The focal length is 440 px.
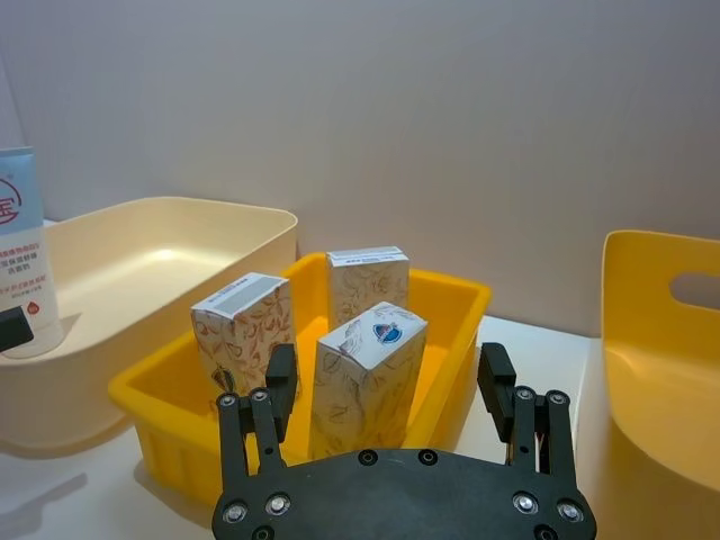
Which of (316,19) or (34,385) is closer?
(34,385)

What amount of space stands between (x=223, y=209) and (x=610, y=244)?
0.438 meters

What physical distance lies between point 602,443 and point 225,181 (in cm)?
50.7

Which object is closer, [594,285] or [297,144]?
[594,285]

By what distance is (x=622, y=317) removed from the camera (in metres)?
0.400

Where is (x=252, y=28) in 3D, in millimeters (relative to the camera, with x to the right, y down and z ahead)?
(-117, -258, 470)

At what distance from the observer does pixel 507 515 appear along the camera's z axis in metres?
0.103

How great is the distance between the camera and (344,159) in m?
0.484

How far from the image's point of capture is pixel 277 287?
0.295 metres

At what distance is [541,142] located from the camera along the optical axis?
1.299 feet

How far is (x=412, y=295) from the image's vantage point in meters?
0.402

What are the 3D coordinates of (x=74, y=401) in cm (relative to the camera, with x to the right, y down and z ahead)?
(-18.3, 8.4, 27.9)

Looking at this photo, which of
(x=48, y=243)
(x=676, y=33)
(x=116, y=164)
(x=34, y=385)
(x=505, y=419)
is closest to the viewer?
(x=505, y=419)

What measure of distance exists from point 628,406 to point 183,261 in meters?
0.521

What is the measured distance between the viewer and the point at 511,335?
1.448ft

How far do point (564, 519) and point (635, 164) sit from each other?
358 mm

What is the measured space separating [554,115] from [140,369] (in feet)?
1.241

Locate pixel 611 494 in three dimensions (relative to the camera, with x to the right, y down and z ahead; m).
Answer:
(0.103, 0.093, 0.180)

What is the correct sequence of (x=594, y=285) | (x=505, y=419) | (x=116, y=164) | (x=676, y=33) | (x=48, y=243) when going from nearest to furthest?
(x=505, y=419)
(x=676, y=33)
(x=594, y=285)
(x=48, y=243)
(x=116, y=164)

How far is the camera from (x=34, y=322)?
0.383 meters

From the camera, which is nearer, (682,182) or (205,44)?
(682,182)

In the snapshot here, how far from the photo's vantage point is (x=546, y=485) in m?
0.110

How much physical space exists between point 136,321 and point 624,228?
16.04 inches
